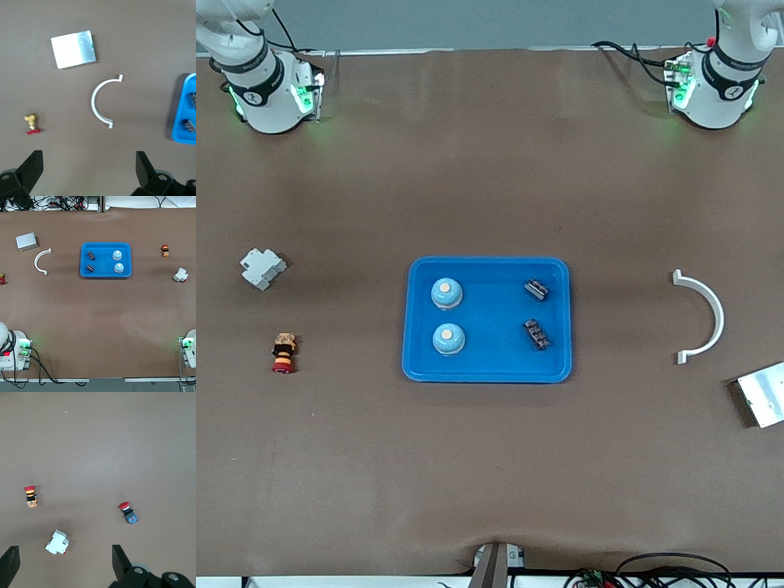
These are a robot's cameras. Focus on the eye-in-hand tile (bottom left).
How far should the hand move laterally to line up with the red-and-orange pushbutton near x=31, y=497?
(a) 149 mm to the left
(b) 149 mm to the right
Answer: a
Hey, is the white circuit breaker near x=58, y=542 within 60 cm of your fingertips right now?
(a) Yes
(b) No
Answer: a
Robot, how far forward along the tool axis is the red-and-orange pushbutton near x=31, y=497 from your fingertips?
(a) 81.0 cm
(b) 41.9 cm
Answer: b
